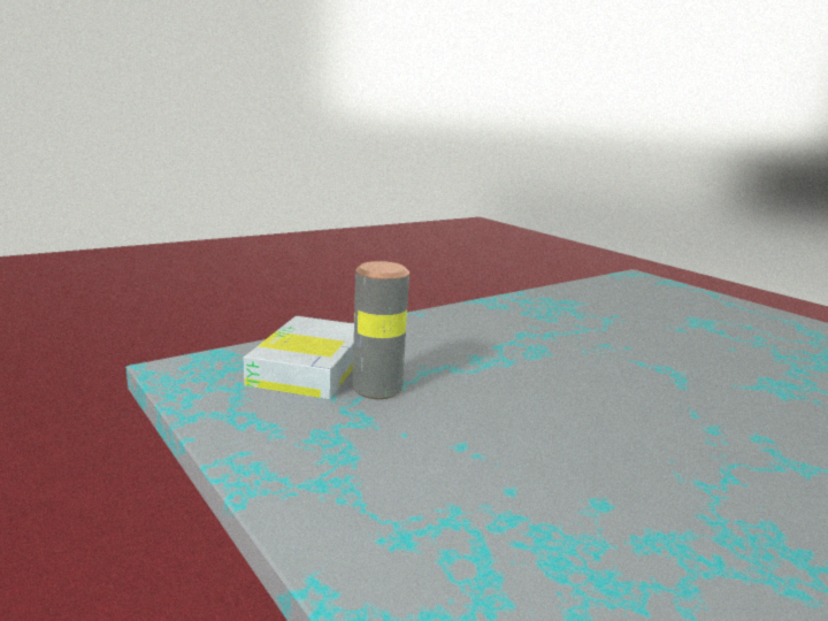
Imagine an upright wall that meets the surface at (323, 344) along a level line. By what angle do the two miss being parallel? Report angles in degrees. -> roughly 90 deg
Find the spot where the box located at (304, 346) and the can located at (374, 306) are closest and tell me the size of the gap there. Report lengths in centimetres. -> roughly 1.3cm
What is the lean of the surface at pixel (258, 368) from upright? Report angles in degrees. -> roughly 0 deg
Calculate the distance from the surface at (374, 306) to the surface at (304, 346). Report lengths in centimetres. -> roughly 11.4cm
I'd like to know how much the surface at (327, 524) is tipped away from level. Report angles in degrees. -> roughly 0 deg
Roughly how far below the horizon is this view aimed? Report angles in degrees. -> roughly 19 deg
